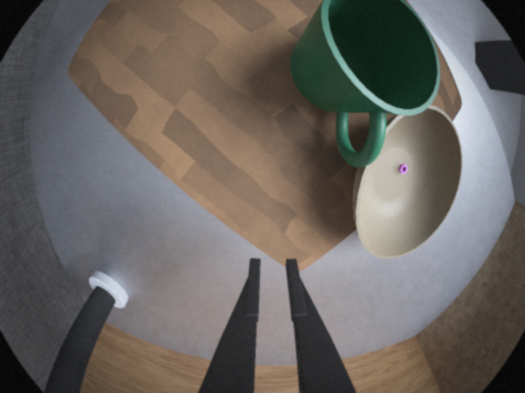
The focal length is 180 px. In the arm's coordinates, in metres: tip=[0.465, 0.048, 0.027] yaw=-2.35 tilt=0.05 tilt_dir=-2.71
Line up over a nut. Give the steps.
Nut: pixel (404, 169)
Spot straight below the gripper: (267, 209)
Offset right in the picture: about 0.147 m
Offset up in the picture: about 0.049 m
Picture right, in the arm's axes = (cos(yaw), sin(yaw)) = (cos(-2.35), sin(-2.35)) = (-0.703, -0.711)
Picture up, in the arm's axes = (-sin(yaw), cos(yaw)) = (0.711, -0.703)
Move = offset right * picture right + offset up * picture up = 0.147 * (-0.703, -0.711) + 0.049 * (0.711, -0.703) = (-0.069, -0.139) m
Goal = tip + move = (0.465, 0.048) + (-0.069, -0.139) = (0.396, -0.091) m
Distance to move = sqrt((-0.069)^2 + (-0.139)^2) = 0.155 m
Already lined up (within 0.02 m)? 0.155 >= 0.02, so no
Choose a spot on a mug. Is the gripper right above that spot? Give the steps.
Mug: pixel (368, 64)
Spot straight below the gripper: (267, 209)
Offset right in the picture: about 0.088 m
Offset up in the picture: about 0.147 m
Picture right, in the arm's axes = (cos(yaw), sin(yaw)) = (cos(-2.35), sin(-2.35)) = (-0.703, -0.711)
Picture up, in the arm's axes = (-sin(yaw), cos(yaw)) = (0.711, -0.703)
Move = offset right * picture right + offset up * picture up = 0.088 * (-0.703, -0.711) + 0.147 * (0.711, -0.703) = (0.043, -0.166) m
Goal = tip + move = (0.465, 0.048) + (0.043, -0.166) = (0.508, -0.118) m
Distance to move = sqrt(0.043^2 + (-0.166)^2) = 0.171 m
Lined up (within 0.02 m)? 0.171 >= 0.02, so no
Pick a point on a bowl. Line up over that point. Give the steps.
Bowl: pixel (413, 193)
Spot straight below the gripper: (267, 209)
Offset right in the picture: about 0.173 m
Offset up in the picture: about 0.022 m
Picture right, in the arm's axes = (cos(yaw), sin(yaw)) = (cos(-2.35), sin(-2.35)) = (-0.703, -0.711)
Picture up, in the arm's axes = (-sin(yaw), cos(yaw)) = (0.711, -0.703)
Move = offset right * picture right + offset up * picture up = 0.173 * (-0.703, -0.711) + 0.022 * (0.711, -0.703) = (-0.106, -0.138) m
Goal = tip + move = (0.465, 0.048) + (-0.106, -0.138) = (0.359, -0.090) m
Distance to move = sqrt((-0.106)^2 + (-0.138)^2) = 0.174 m
Already lined up (within 0.02 m)? 0.174 >= 0.02, so no
